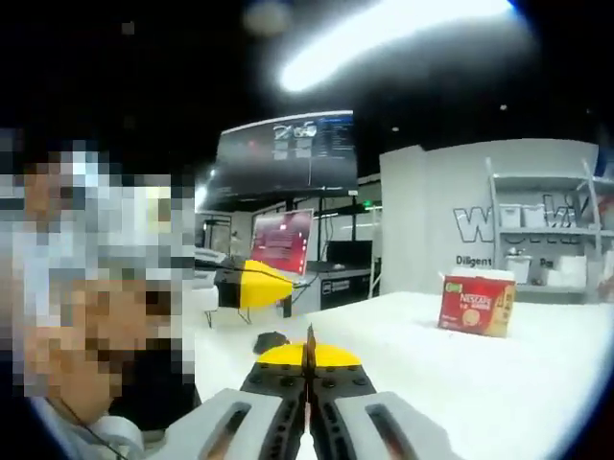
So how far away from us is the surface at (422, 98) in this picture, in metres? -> ~1.455 m
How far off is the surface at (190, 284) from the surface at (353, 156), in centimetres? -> ~65.5 cm
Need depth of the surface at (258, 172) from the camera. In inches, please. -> ~28.8 in
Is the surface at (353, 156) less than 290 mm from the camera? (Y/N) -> N
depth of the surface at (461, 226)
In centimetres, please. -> ~205.1 cm
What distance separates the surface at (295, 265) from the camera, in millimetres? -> ~685 mm
